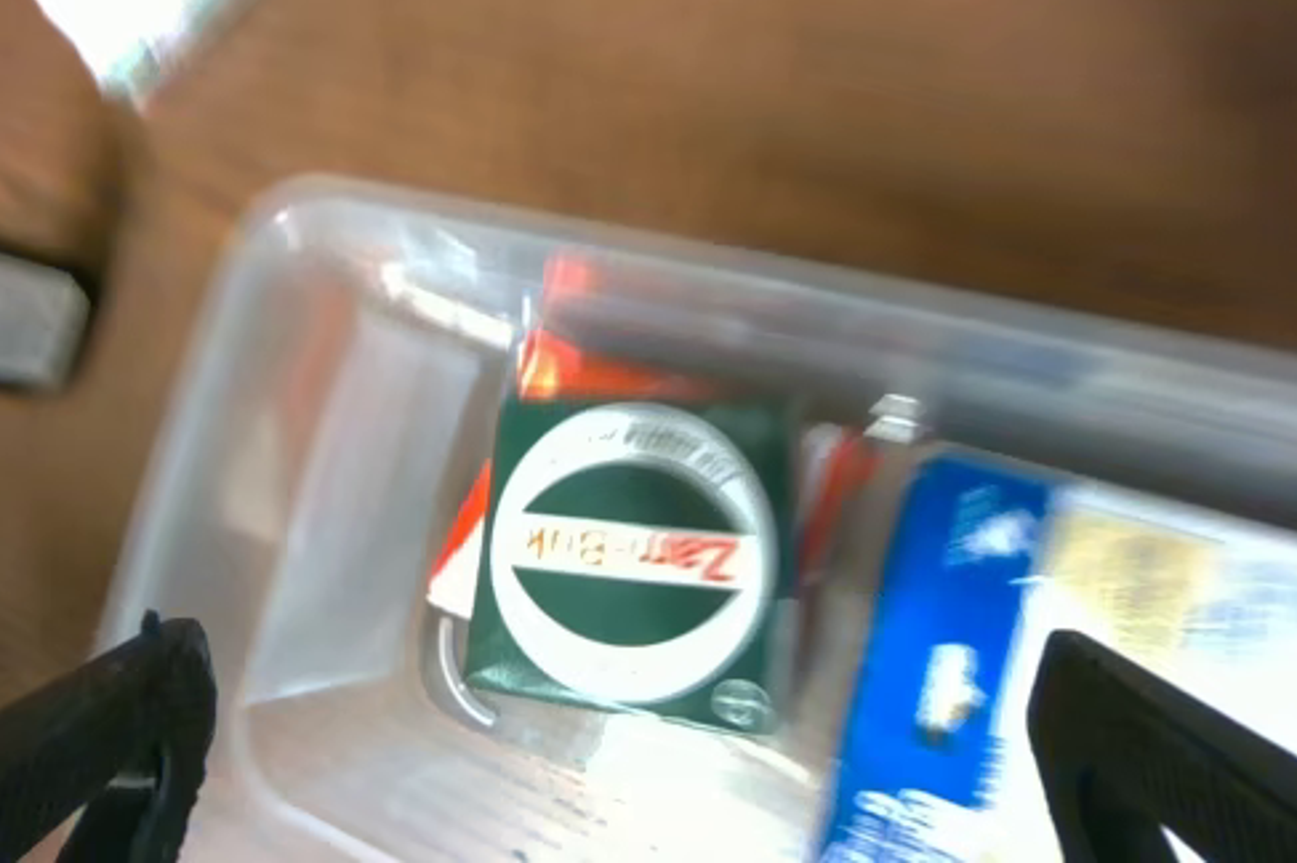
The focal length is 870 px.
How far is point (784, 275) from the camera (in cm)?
23.6
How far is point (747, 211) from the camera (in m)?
0.24
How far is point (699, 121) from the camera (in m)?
0.25
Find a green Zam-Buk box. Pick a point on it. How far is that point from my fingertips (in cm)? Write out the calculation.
Where the fingertips would meet: at (618, 697), depth ~ 9.5 cm
Green Zam-Buk box: at (637, 613), depth ~ 16.5 cm
Forward = object depth - fingertip depth = 16.5 - 9.5 = 7.0 cm
Right of the fingertips ~ 0.3 cm
Down from the fingertips ~ 1.0 cm
Straight-line distance = sqrt(forward**2 + right**2 + down**2) = sqrt(7.0**2 + 0.3**2 + 1.0**2) = 7.1 cm
